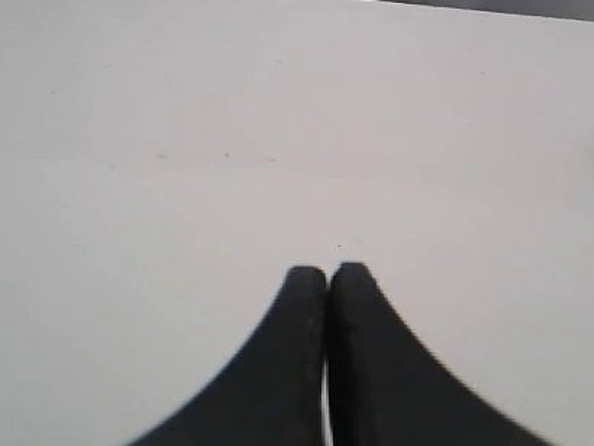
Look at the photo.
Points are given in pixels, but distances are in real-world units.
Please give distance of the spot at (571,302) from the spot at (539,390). It comes to 6.3 cm.
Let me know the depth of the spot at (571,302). Estimated at 36.8 cm.
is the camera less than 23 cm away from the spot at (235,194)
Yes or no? no
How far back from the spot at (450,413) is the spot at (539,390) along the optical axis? About 25.2 cm further away.
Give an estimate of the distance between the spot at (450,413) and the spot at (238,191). Best guess: 36.4 cm.
